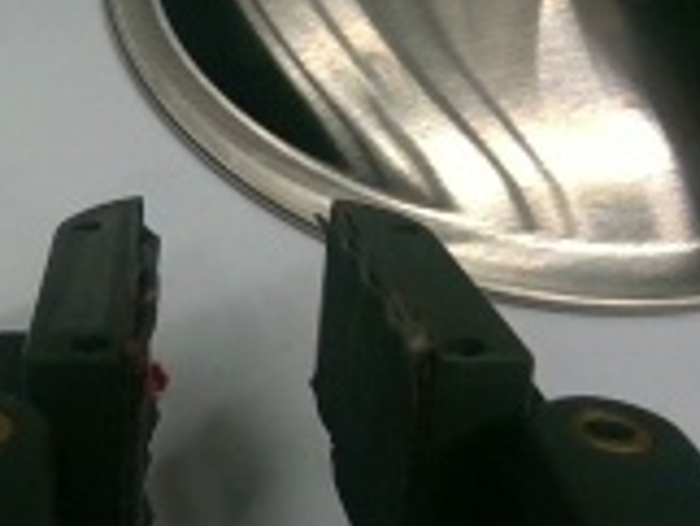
**Question:** Distance, the spot at pixel (389, 484) to the spot at pixel (423, 132), in cm? Roughly is fine.
**Answer:** ~8 centimetres

**Question:** From this vantage point, how far off is the spot at pixel (93, 258), in cm? Roughly is fine.
**Answer:** ~8 centimetres

**Question:** Quick check: how far is the spot at pixel (206, 89) from the spot at pixel (528, 462), in cm? Roughly is fine.
**Answer:** ~9 centimetres

**Question:** What's the distance from my viewpoint to the spot at pixel (389, 484), in cm? Roughly is fine.
**Answer:** ~8 centimetres

**Question:** distance from camera to the spot at pixel (110, 128), in cm? Roughly is fine.
**Answer:** ~14 centimetres

**Question:** What is the distance between the camera and the spot at pixel (206, 89), in cm? Roughly is fine.
**Answer:** ~15 centimetres

**Question:** Let me check the distance from the spot at pixel (510, 102) to the spot at pixel (110, 128). Measure in cm. Roughly is fine.
**Answer:** ~6 centimetres

